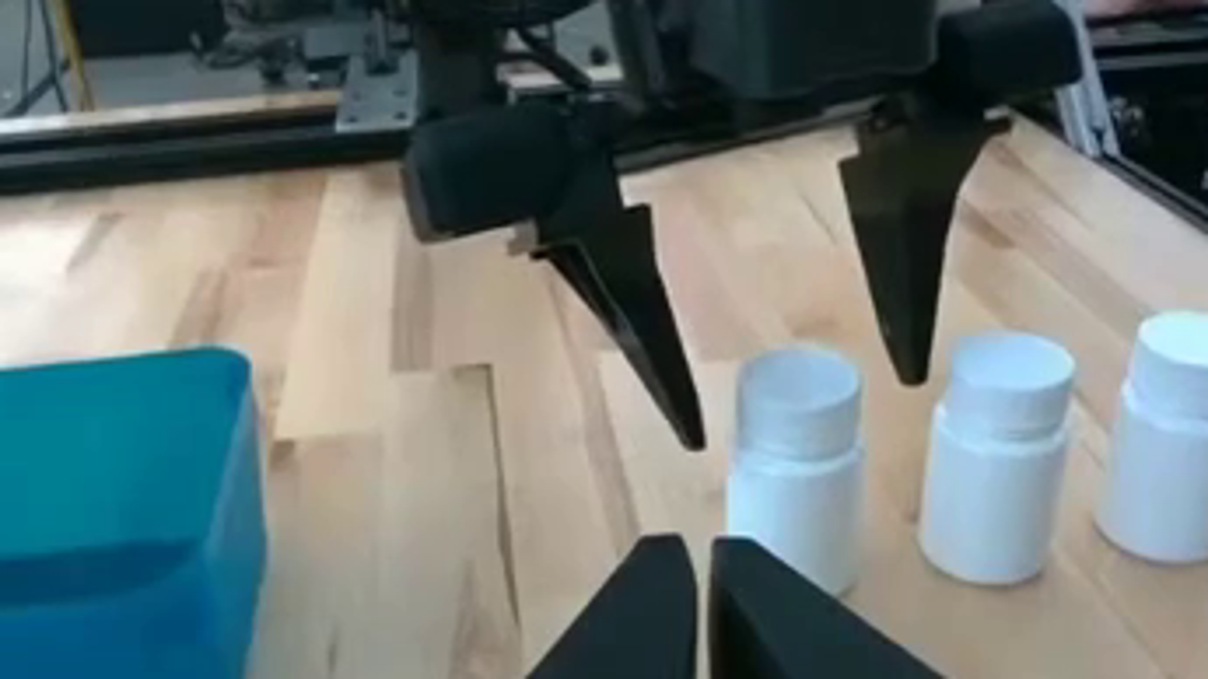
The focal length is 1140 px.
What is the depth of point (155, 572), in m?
0.376
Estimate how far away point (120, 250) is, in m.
0.621
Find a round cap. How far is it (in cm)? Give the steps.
Location: (803, 379)
Edge pixels: (740, 402), (859, 402)
Size in pixels = 859 - 740 = 119 px
True size ~ 3.3 cm
Depth = focal length * true size / size in pixels = 1140 * 3.3 / 119 = 31.6 cm
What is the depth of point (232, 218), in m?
0.648
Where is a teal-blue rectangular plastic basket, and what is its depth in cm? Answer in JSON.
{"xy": [71, 470], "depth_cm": 38.2}
